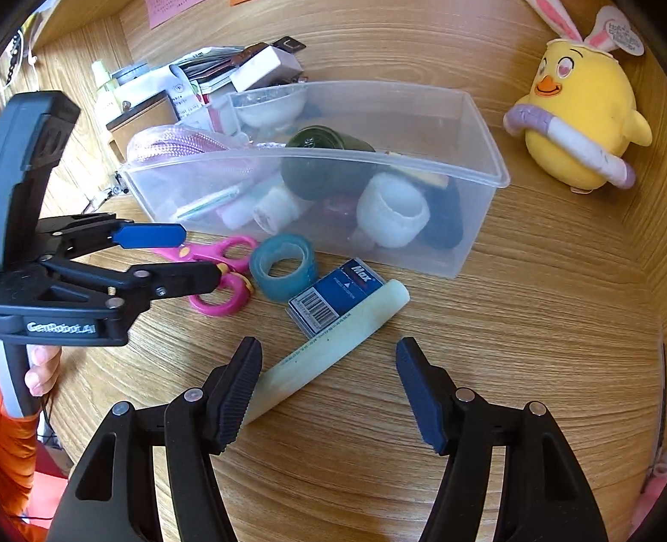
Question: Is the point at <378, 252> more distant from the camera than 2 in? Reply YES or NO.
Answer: YES

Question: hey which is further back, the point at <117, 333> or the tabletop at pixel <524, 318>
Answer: The tabletop at pixel <524, 318>, by depth.

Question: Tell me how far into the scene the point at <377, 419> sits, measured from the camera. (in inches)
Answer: Estimated at 4.1 in.

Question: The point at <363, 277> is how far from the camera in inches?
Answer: Roughly 5.8 in.

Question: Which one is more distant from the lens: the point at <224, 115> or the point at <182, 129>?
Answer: The point at <224, 115> is further away.

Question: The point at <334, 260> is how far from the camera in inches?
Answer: The camera is 6.5 in from the point at <334, 260>.

